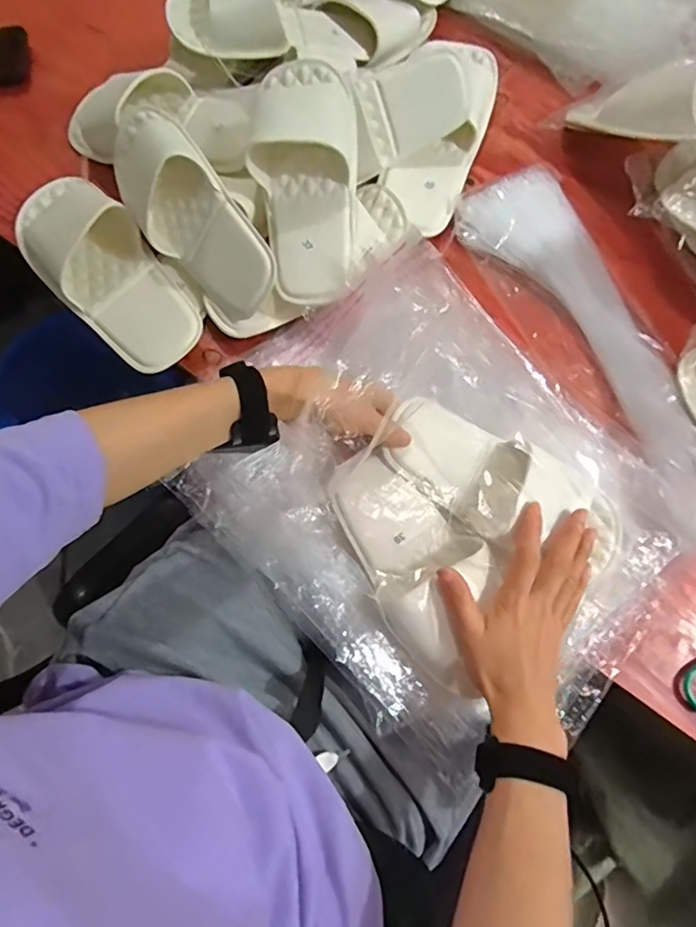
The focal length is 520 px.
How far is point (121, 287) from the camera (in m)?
0.515
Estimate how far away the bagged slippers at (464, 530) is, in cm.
46.1
